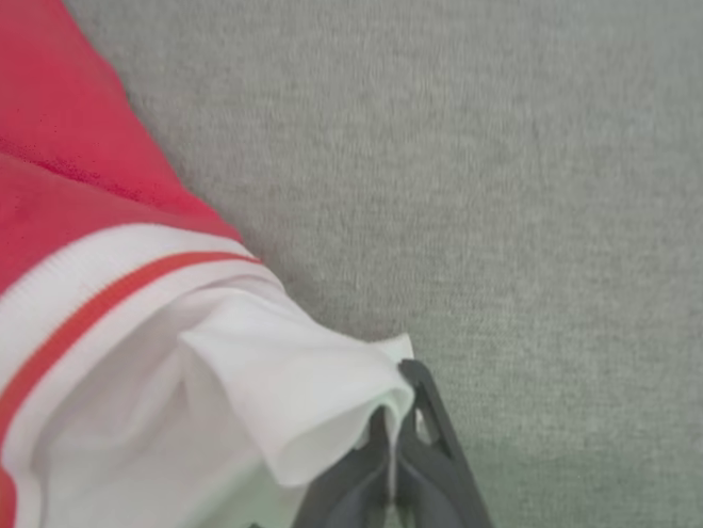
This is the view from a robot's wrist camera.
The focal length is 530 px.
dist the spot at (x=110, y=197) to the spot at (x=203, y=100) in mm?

53

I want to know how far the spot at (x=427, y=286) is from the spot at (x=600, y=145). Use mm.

84

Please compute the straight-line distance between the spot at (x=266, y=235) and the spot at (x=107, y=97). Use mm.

65

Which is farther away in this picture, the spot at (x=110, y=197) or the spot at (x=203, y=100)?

spot at (x=203, y=100)

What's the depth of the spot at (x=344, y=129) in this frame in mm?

182

